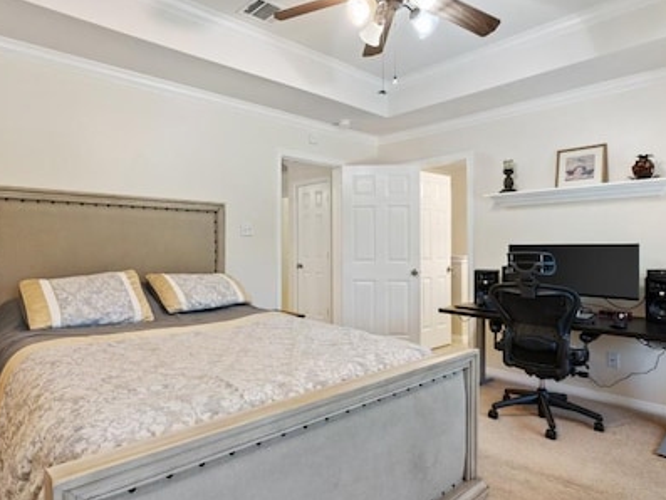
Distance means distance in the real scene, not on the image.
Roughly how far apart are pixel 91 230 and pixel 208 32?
1.53 meters

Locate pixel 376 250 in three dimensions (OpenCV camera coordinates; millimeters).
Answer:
(419, 8, 4738)

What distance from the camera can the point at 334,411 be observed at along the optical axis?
4.82 feet

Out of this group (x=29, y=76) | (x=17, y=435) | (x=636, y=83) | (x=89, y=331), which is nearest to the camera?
(x=17, y=435)

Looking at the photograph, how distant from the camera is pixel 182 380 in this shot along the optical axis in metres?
1.49

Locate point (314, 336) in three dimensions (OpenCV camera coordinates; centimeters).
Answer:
(-10, 41, 221)

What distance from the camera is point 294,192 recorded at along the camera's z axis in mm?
6001

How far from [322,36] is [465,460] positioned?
9.31 feet

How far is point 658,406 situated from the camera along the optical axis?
11.4ft

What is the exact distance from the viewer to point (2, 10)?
237 centimetres

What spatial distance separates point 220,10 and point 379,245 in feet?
8.59

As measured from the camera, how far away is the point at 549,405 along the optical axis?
323 centimetres

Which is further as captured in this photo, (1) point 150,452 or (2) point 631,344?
(2) point 631,344

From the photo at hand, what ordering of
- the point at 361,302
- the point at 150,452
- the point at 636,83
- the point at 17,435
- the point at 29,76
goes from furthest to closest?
the point at 361,302
the point at 636,83
the point at 29,76
the point at 17,435
the point at 150,452

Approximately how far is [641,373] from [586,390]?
415mm

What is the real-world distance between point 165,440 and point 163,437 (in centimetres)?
3

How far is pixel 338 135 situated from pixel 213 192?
1631 mm

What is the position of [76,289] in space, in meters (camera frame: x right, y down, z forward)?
(-1.47, 0.22, 2.55)

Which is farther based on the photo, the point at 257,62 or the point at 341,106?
the point at 341,106

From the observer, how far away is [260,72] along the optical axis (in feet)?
11.0

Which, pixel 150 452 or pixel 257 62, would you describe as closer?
pixel 150 452

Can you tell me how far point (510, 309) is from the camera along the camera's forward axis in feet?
10.4

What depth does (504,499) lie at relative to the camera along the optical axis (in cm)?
228
